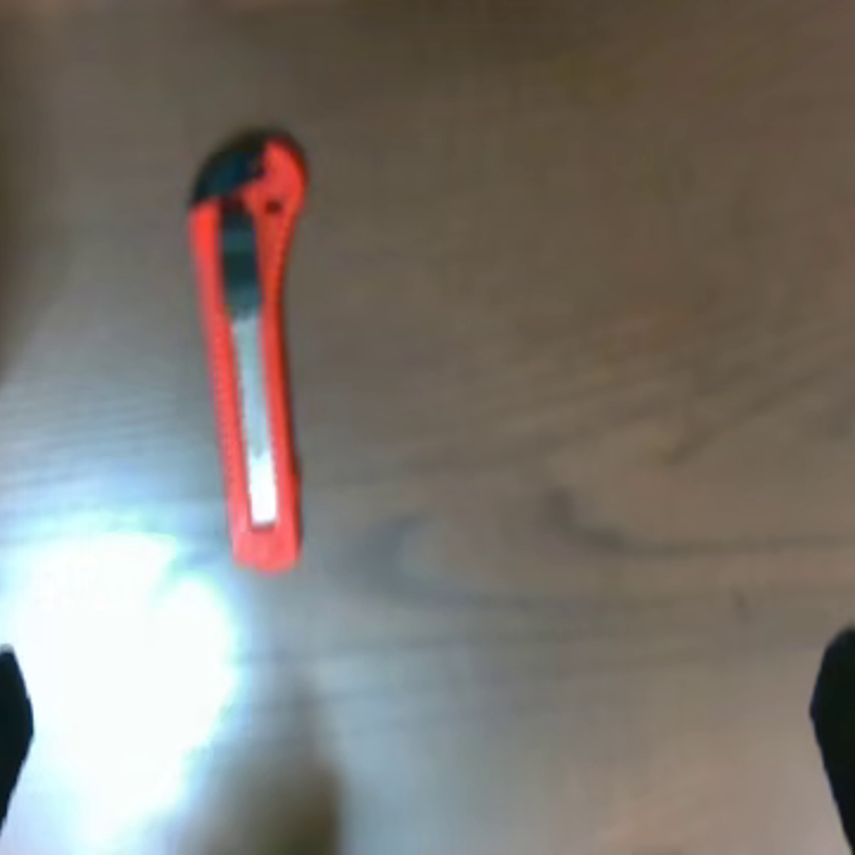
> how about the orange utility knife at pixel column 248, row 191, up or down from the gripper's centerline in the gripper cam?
Up in the wrist-cam view.
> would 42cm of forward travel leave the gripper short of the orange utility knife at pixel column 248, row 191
no
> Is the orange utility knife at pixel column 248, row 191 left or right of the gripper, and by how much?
For the orange utility knife at pixel column 248, row 191: 5.0cm to the left.
